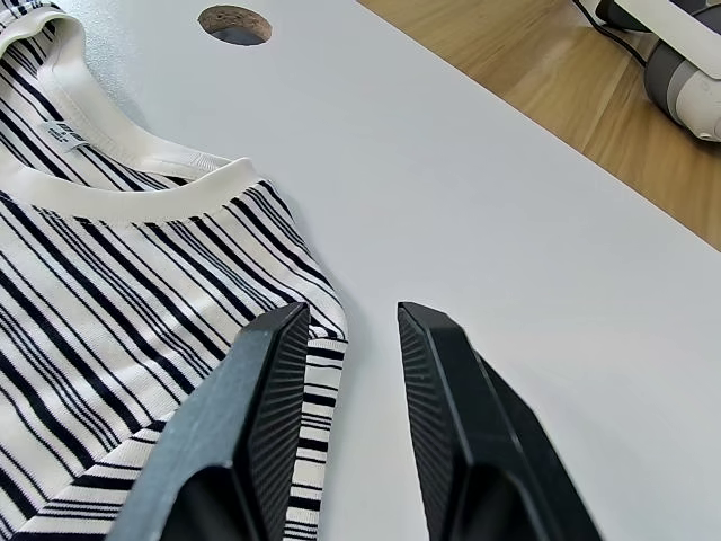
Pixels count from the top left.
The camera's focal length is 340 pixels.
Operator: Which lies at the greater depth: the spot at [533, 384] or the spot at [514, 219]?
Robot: spot at [514, 219]
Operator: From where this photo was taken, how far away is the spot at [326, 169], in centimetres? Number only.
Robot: 20.1
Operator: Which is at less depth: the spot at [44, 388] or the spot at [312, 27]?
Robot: spot at [44, 388]
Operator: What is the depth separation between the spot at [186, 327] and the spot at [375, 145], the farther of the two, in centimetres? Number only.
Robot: 7.9
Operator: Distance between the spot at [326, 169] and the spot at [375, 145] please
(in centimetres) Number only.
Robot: 4.2
